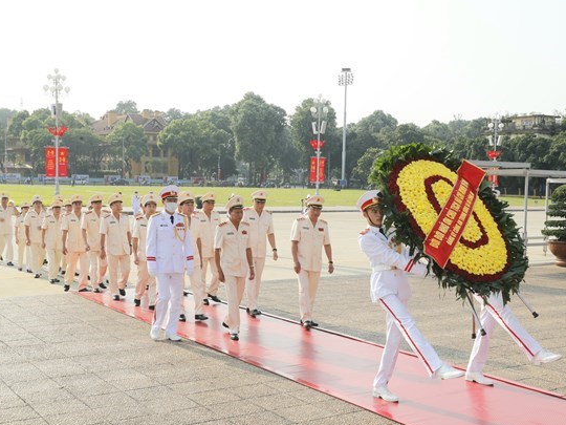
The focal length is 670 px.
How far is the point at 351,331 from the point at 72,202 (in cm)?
644

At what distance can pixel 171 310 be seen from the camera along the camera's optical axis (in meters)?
8.64

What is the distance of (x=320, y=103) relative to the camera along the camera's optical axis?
46203 millimetres

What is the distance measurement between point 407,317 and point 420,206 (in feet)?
3.22

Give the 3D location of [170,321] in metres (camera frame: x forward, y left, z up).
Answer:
(8.61, 1.44, -1.39)

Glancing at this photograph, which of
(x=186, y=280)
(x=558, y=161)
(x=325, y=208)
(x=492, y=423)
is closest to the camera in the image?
(x=492, y=423)

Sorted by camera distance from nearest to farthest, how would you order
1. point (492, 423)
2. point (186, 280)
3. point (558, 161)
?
point (492, 423), point (186, 280), point (558, 161)

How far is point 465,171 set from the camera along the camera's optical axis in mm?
5828

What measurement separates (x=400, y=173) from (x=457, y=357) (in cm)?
281

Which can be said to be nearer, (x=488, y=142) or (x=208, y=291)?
(x=208, y=291)

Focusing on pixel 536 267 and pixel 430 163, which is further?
pixel 536 267

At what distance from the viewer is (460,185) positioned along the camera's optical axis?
5.78m

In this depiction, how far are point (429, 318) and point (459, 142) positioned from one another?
2738 inches

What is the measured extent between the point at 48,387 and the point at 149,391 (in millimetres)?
989

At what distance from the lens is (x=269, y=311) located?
10.7 m

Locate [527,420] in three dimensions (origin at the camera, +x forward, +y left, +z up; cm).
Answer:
(553, -204, -173)

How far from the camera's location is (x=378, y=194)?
608 centimetres

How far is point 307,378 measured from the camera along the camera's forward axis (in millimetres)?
6824

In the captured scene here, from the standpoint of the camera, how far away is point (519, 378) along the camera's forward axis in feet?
22.7

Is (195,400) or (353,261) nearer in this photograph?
(195,400)

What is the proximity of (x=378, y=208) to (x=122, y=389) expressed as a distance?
2.97 meters

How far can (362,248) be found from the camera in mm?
6032

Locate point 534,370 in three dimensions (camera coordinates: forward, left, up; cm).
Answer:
(722, -273, -172)
